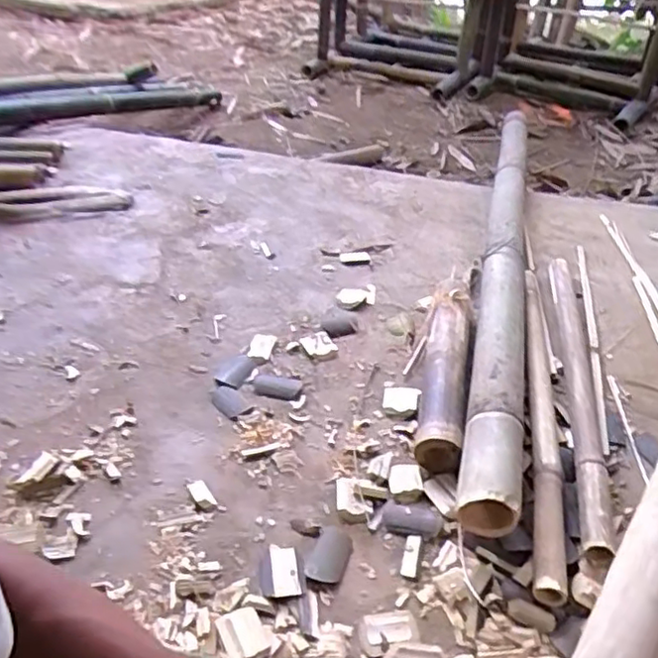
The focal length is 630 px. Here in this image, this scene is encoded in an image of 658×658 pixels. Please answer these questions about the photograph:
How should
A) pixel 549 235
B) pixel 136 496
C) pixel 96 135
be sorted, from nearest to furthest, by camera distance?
pixel 136 496
pixel 549 235
pixel 96 135

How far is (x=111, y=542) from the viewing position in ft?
2.31

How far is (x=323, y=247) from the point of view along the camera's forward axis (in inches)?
49.40

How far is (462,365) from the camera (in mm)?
891

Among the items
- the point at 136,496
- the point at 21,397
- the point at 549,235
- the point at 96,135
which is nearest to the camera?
the point at 136,496

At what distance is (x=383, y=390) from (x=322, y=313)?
216 millimetres

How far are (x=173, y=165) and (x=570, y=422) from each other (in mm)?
1086

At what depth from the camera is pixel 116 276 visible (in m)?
1.14

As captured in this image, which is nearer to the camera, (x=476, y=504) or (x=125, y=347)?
(x=476, y=504)

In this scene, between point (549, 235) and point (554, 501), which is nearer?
point (554, 501)

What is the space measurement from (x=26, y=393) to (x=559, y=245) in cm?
101.4

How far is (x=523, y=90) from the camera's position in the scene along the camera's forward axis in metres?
2.58

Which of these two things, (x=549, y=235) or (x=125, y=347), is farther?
(x=549, y=235)

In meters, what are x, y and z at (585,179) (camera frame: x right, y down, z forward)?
(0.834, -0.486, 2.048)

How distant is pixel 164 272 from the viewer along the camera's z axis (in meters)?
1.16

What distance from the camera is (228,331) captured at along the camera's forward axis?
3.392ft

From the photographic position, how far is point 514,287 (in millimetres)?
1025

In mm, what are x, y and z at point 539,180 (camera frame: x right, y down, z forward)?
(674, -474, 2012)

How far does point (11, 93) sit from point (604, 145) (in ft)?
6.22

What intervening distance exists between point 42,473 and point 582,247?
106.1cm

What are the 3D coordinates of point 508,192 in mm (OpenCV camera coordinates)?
(413, -313, 1445)

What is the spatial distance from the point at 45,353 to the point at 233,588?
50.8 centimetres

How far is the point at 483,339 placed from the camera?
925 mm
